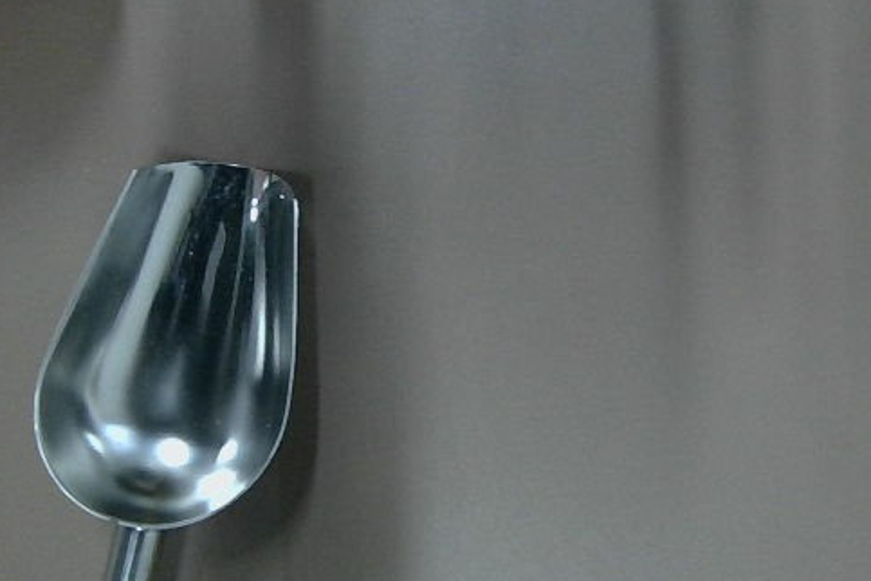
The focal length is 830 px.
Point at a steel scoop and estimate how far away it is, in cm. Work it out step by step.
Location: (174, 350)
Endpoints: (34, 398), (244, 493)
Apparent size = sqrt((244 - 34)**2 + (493 - 398)**2) = 230 px
Real size ~ 7.6 cm
Depth = focal length * real size / apparent size = 830 * 7.6 / 230 = 27.4 cm
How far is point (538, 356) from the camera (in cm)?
30.0
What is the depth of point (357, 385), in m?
0.305
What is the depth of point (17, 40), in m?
0.318
